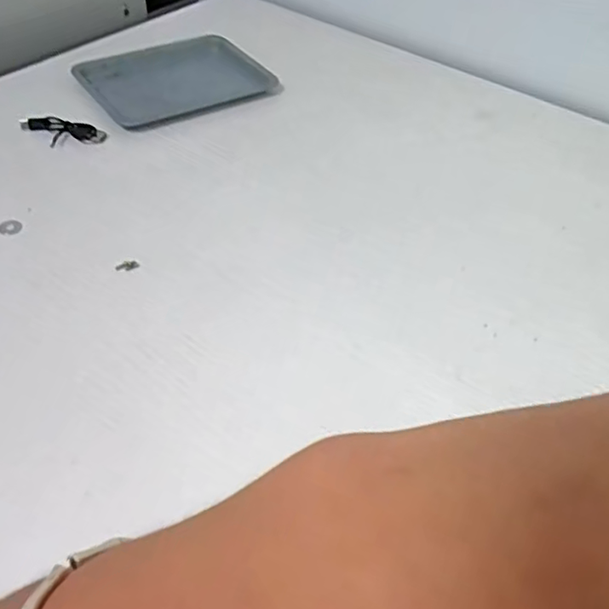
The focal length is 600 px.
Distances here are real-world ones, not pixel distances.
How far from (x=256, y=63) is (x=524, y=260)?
0.342 metres

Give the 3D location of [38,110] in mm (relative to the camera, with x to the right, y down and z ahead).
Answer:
(-236, -172, 528)

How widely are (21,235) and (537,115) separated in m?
0.492

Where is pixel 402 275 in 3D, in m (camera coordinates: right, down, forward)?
(0.070, -0.021, 0.424)

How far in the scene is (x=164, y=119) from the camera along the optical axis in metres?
0.542

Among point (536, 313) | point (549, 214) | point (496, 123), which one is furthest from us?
point (496, 123)

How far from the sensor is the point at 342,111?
22.75 inches

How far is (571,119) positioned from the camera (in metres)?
0.596

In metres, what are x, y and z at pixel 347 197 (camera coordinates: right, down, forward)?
(0.035, -0.086, 0.480)

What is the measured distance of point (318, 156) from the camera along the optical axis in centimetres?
51.9

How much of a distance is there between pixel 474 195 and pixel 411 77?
212 millimetres

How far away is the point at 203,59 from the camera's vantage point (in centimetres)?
62.3

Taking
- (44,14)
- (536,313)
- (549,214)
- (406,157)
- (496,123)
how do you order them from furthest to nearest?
(44,14) > (496,123) > (406,157) > (549,214) > (536,313)

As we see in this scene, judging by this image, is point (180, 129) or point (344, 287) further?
point (180, 129)

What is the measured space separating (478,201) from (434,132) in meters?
0.117

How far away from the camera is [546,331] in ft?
1.287

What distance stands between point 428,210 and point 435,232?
27 mm

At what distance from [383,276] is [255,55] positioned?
332 millimetres

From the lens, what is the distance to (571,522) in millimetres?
93

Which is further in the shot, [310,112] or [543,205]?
[310,112]

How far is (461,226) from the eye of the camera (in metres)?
0.463

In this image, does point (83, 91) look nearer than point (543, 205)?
No

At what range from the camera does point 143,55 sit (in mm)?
620
